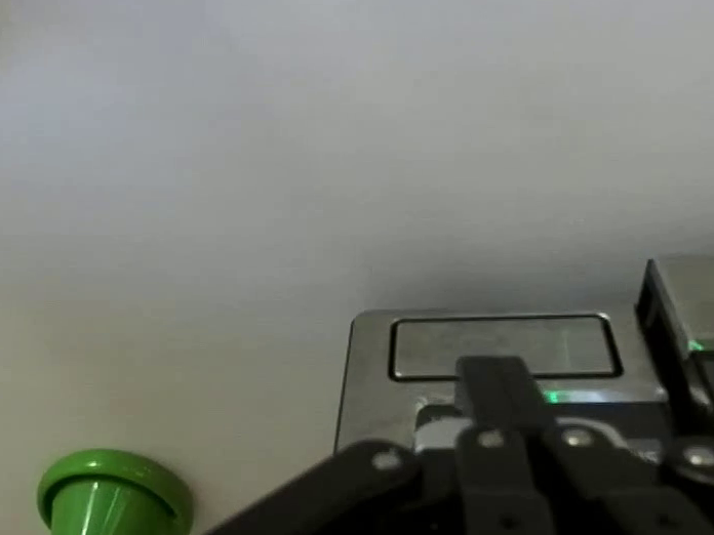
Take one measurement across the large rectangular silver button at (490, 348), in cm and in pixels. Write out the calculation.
Actual size: about 6.2 cm
Endpoints: (391, 351), (610, 345)
Size in the image = sqrt((610 - 391)^2 + (351 - 345)^2) = 219 px
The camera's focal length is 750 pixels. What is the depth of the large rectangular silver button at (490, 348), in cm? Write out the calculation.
Depth = focal length * actual size / size in the image = 750 * 6.2 / 219 = 21.2 cm
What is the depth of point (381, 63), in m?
0.218
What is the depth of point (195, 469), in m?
0.337
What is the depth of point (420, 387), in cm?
20.7
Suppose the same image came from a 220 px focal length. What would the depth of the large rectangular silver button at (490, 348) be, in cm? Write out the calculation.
Depth = focal length * actual size / size in the image = 220 * 6.2 / 219 = 6.2 cm
